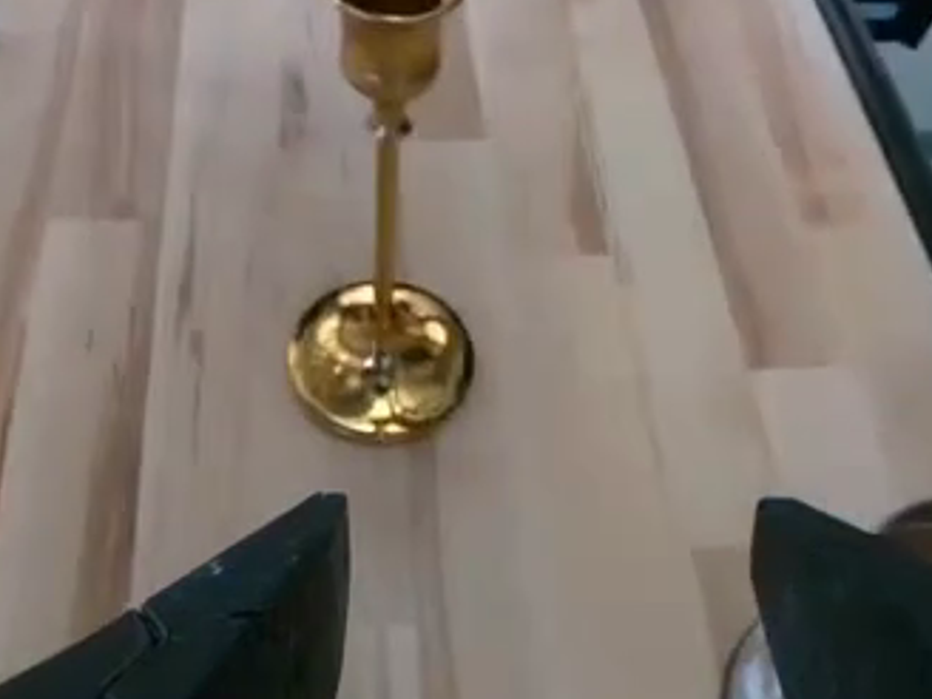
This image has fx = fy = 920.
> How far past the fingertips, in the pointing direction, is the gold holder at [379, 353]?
21.1 centimeters.
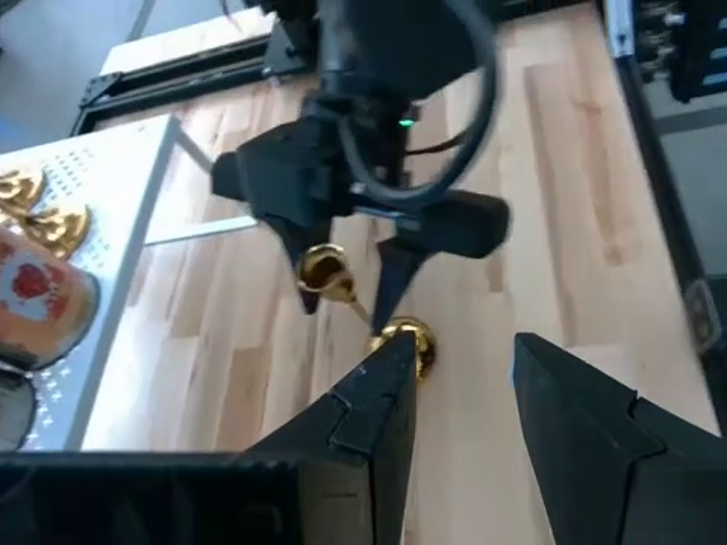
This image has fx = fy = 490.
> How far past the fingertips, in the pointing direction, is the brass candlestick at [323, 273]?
19.8 centimeters.
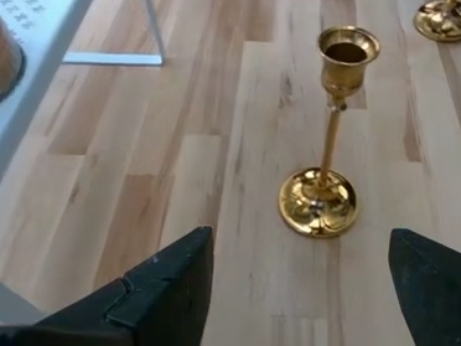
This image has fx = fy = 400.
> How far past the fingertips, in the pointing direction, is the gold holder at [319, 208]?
20.1 centimeters.
